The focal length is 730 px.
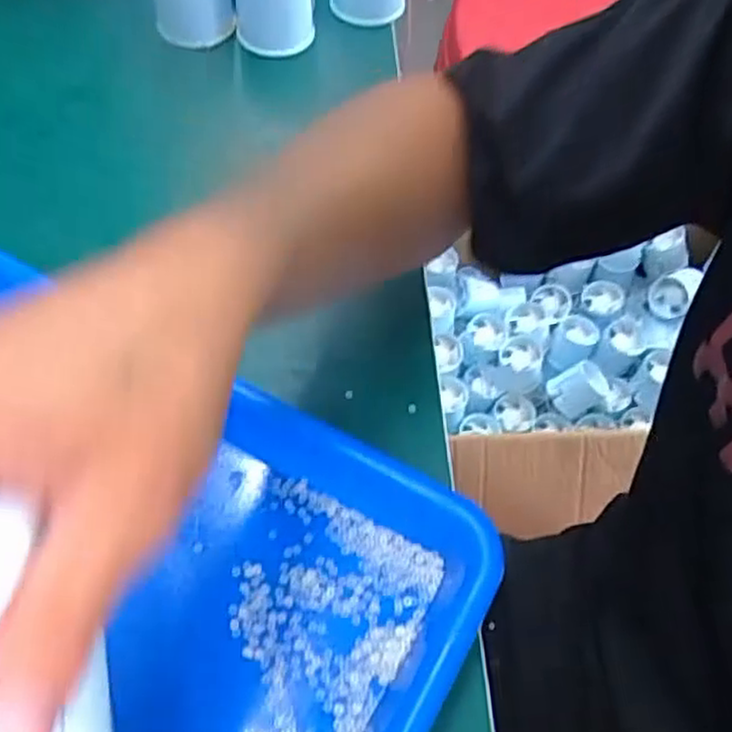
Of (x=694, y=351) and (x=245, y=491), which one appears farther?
(x=245, y=491)

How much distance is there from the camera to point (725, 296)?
27.1 cm

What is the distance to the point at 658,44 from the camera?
10.07 inches

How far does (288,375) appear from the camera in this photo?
380 millimetres

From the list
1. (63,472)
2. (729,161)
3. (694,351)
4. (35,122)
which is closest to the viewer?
(63,472)

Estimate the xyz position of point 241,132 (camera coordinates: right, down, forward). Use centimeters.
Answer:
(-9.4, -17.6, 55.8)

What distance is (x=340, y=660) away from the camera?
296 mm

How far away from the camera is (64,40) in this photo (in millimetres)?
517

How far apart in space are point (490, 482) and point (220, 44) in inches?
16.83

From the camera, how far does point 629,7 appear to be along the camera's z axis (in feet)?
0.904

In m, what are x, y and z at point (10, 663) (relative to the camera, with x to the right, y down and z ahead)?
(-0.068, 0.057, 0.135)

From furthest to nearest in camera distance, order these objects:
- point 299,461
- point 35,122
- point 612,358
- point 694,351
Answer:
point 612,358 → point 35,122 → point 299,461 → point 694,351

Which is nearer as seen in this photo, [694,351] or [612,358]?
[694,351]

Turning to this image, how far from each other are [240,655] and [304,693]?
0.031m

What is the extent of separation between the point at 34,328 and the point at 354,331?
0.712ft

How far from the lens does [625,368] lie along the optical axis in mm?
895

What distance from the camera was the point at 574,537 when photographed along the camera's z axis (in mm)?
529

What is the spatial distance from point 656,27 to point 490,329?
646 millimetres

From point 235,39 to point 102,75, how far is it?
9.8cm

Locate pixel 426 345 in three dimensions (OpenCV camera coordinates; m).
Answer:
(0.032, -0.011, 0.389)

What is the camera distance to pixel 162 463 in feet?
0.544

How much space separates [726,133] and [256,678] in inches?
10.46

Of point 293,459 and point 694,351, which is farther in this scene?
point 293,459
